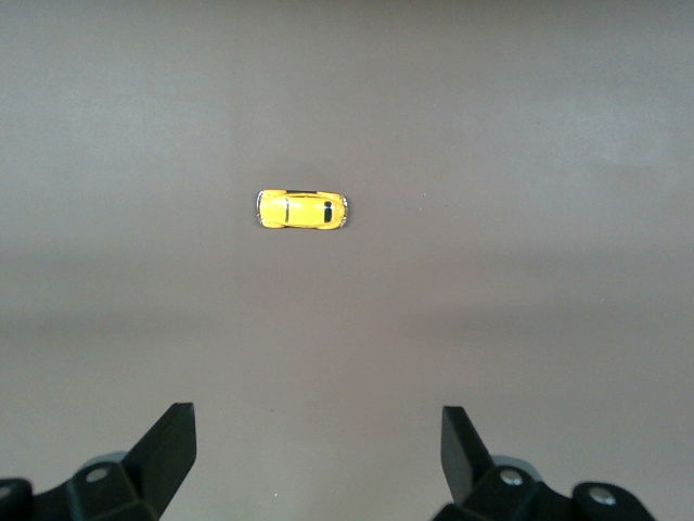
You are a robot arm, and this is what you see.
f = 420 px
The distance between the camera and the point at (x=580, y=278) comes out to 56 cm.
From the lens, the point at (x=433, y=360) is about 59 cm away.
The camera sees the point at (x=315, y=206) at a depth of 50 cm.
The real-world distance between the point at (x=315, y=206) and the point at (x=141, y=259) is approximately 25 cm.
